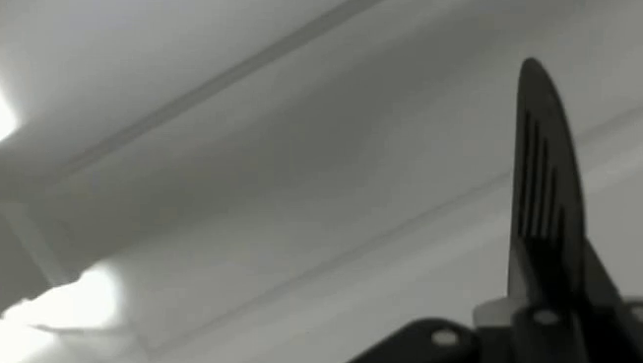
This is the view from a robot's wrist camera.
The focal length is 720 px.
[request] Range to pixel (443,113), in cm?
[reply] Somewhere near 57.2 centimeters.
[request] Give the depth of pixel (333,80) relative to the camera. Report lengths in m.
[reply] The camera is 0.584 meters from pixel (333,80).
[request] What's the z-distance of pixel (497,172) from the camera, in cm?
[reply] Pixel (497,172) sits about 57.3 centimeters away.
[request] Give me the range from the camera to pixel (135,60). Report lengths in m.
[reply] That's 0.611 meters.
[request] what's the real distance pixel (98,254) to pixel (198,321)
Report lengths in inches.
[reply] Estimated: 4.0 inches.
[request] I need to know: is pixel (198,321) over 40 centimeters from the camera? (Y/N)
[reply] Y
